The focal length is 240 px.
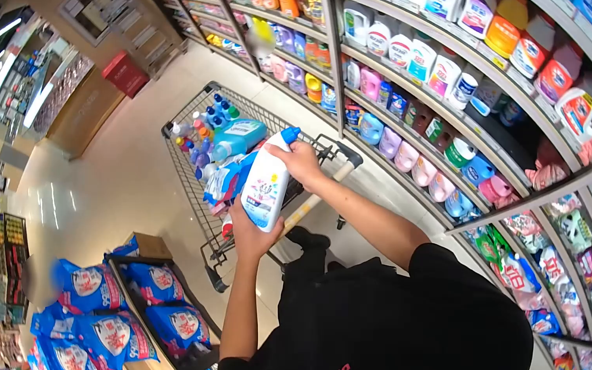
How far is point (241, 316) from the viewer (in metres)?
0.44

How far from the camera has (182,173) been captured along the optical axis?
0.91 metres

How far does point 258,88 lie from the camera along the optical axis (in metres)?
2.08

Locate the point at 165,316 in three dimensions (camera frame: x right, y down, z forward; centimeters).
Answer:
(-77.3, 77.8, 112.0)

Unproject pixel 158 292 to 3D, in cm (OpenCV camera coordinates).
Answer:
(-84.7, 65.8, 120.8)

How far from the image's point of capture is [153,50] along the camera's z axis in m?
2.13

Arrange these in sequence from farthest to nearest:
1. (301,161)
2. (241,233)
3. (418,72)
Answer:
(418,72) → (241,233) → (301,161)

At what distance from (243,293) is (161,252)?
1390 mm

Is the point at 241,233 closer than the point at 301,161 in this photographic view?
No

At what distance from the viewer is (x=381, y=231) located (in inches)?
15.77

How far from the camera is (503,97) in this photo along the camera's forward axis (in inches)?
23.47

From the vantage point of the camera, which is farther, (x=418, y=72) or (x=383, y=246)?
(x=418, y=72)

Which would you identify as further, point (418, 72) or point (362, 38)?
point (362, 38)

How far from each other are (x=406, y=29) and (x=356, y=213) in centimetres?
67.4

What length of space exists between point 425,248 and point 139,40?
120.63 inches

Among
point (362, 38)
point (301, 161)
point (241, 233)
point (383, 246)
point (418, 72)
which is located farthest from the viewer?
point (362, 38)

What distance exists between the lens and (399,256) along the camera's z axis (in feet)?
1.28

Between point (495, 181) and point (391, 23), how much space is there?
775mm

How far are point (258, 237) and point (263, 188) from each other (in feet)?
0.36

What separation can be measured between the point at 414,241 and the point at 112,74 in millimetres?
3213

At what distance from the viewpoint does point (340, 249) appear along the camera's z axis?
1.47 metres

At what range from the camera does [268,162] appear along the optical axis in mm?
505

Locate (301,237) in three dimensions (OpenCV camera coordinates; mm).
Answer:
(36, 314, 1437)
